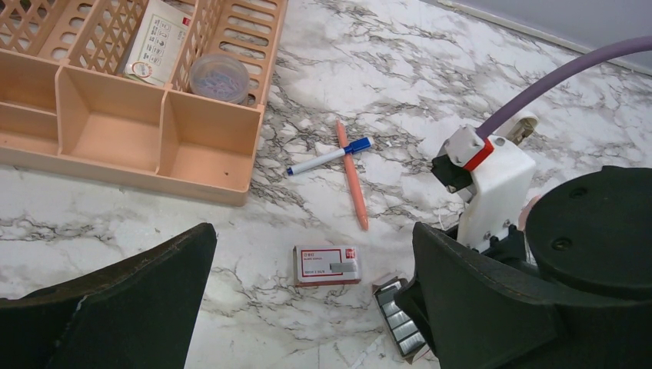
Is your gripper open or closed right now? It is open.
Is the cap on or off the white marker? The white marker has its cap on.
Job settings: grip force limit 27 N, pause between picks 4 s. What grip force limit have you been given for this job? The grip force limit is 27 N.
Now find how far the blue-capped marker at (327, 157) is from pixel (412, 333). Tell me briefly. Pixel (412, 333) and the blue-capped marker at (327, 157) are 21.1 centimeters apart.
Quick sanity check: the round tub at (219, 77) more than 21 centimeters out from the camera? yes
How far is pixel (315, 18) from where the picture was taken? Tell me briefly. The estimated depth of pixel (315, 18) from the camera is 48.6 centimeters.
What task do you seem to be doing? I seem to be picking up small items from the tabletop, perhaps to sort them into the organizer.
